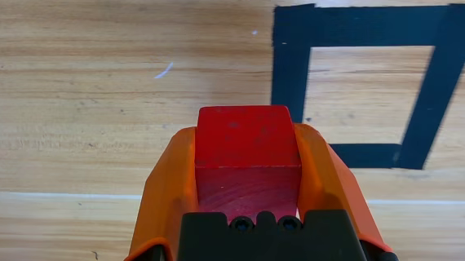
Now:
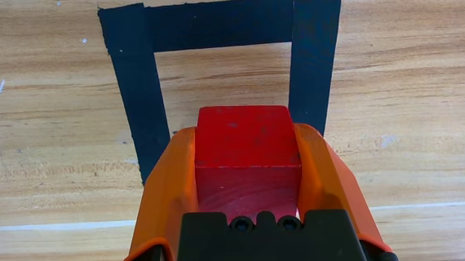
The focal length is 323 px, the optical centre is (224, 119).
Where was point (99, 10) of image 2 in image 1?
[276, 7]
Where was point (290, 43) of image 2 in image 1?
[431, 47]
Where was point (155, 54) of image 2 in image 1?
[312, 48]
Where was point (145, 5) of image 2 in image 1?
[316, 5]
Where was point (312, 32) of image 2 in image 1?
[454, 38]
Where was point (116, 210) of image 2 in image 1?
hidden
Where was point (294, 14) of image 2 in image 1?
[442, 21]
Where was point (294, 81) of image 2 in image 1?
[427, 80]
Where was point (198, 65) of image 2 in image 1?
[347, 61]
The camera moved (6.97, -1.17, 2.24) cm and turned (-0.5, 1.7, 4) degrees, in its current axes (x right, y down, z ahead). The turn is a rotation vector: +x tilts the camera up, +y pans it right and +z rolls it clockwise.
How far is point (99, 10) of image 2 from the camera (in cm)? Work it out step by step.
Match in image 1: (276, 7)
Lens distortion: small
Corrected for the turn = (276, 7) rotated by (0.5, -1.7, -4) degrees = (258, 1)
Parallax in x = 258 − 99 = 159 px
Pixels from centre = 258 − 224 = 34 px
Depth = (focal length × move right − pixels from centre × move ahead) / parallax = (323 × 6.97 − 34 × 2.24) / 159 = (2251.31 − 76.16) / 159 = 2175.15 / 159 = 13.7 cm
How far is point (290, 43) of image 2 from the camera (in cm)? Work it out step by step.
Match in image 1: (431, 47)
Lens distortion: small
Corrected for the turn = (431, 47) rotated by (0.5, -1.7, -4) degrees = (413, 32)
Parallax in x = 413 − 290 = 123 px
Pixels from centre = 413 − 224 = 189 px
Depth = (focal length × move right − pixels from centre × move ahead) / parallax = (323 × 6.97 − 189 × 2.24) / 123 = (2251.31 − 423.36) / 123 = 1827.95 / 123 = 14.9 cm
